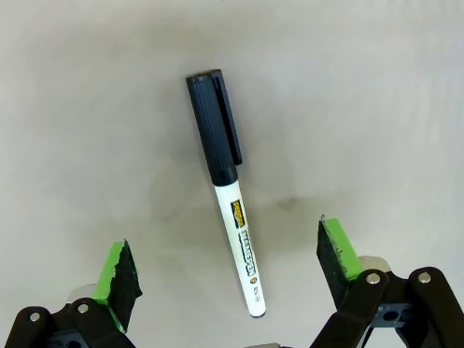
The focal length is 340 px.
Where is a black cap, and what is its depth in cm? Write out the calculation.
Position in the image: (206, 89)
Edges: (203, 73), (230, 184)
Size in the image = √((230 − 203)² + (184 − 73)²) = 114 px
Physical size ≈ 5.1 cm
Distance from the camera = focal length × physical size / size in the image = 340 × 5.1 / 114 = 15.2 cm
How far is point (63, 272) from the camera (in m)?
0.177
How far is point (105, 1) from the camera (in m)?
0.142
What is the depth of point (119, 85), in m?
0.151
